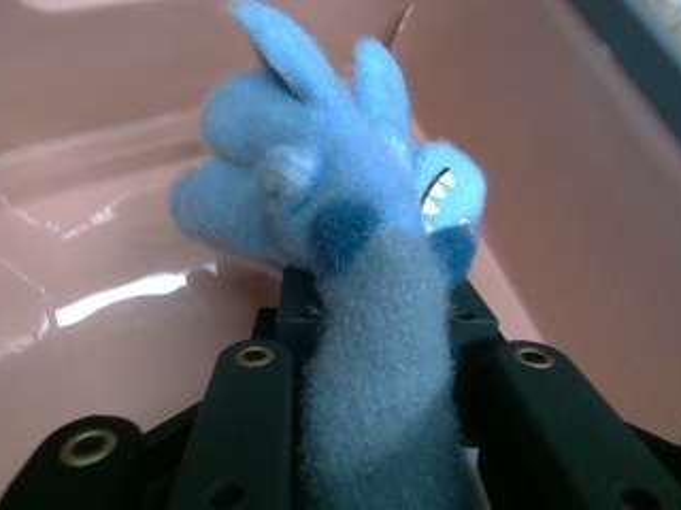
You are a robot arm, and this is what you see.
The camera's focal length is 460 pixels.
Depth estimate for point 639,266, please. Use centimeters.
Around 14.3 cm.
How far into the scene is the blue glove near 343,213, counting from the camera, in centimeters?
Roughly 8.6 cm.
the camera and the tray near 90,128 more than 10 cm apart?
yep
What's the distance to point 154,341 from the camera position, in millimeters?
It's roughly 147 mm from the lens.
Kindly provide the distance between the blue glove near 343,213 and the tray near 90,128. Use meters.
It comes to 0.121 m.
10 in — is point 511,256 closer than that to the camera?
yep
